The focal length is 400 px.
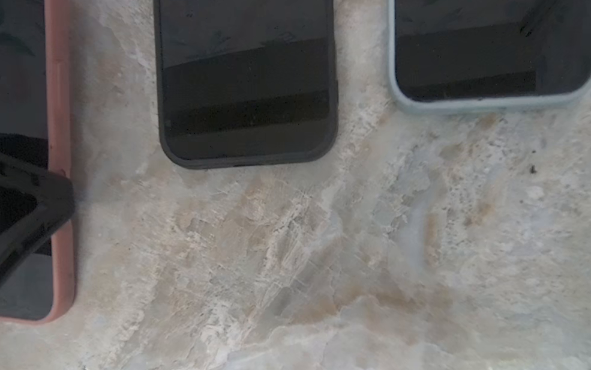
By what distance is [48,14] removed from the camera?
177 millimetres

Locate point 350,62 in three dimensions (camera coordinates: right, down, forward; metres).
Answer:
(0.022, -0.045, 0.172)

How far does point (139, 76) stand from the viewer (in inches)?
7.48

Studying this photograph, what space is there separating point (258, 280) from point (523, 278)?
105 mm

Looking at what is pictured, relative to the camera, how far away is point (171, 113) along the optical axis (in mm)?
174

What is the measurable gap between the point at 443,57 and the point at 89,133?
153 millimetres

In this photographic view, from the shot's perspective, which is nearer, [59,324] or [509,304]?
[509,304]

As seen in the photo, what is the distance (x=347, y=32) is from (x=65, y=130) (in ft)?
0.408

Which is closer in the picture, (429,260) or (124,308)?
(429,260)

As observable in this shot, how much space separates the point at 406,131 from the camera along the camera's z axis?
0.164m

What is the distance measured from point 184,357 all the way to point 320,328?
0.061 metres

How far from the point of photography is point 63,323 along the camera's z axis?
18.2cm

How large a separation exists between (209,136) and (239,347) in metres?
0.083

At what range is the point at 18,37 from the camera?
0.585ft

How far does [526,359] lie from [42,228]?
0.192m

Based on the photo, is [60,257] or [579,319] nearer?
[579,319]

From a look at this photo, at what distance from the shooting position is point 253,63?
6.66 inches

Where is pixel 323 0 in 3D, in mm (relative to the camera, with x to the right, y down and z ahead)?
(11, -64, 166)

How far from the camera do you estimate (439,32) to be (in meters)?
0.156

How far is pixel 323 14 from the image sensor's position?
0.165m

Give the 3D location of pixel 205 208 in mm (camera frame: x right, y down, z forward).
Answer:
(-39, 11, 176)
